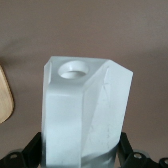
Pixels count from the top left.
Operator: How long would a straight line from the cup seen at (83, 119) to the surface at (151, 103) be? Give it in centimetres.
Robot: ~46.0 cm
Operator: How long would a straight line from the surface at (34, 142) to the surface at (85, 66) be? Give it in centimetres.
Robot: ~7.9 cm
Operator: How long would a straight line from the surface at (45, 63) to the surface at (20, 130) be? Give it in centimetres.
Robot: ~22.7 cm
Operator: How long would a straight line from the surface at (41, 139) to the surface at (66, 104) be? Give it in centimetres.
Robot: ~7.5 cm
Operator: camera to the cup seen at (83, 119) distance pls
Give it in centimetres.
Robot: ~9.6 cm
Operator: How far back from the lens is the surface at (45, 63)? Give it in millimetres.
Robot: ~462 mm
